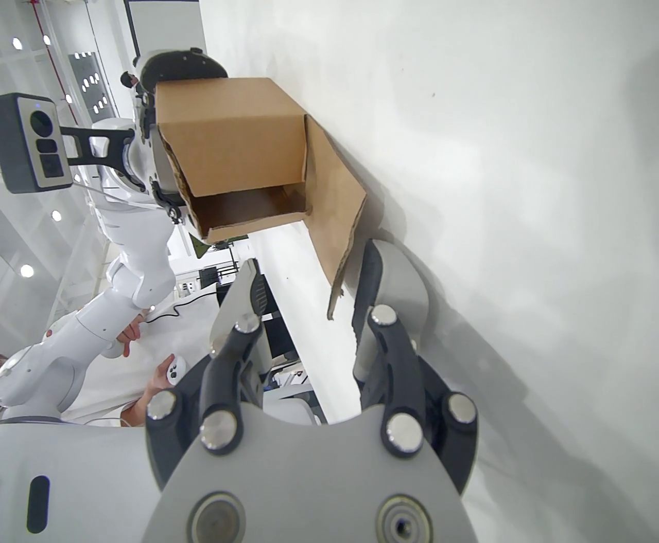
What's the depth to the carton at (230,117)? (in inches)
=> The depth is 4.9 in.
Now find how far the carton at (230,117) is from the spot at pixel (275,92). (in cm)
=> Close to 5.0 cm.
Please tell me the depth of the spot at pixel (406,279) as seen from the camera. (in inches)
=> I'd say 3.4 in.
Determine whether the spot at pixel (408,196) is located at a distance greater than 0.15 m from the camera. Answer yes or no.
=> No
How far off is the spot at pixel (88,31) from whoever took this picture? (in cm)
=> Approximately 400.0 cm.
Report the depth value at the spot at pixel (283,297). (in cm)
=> The spot at pixel (283,297) sits about 39.7 cm away.
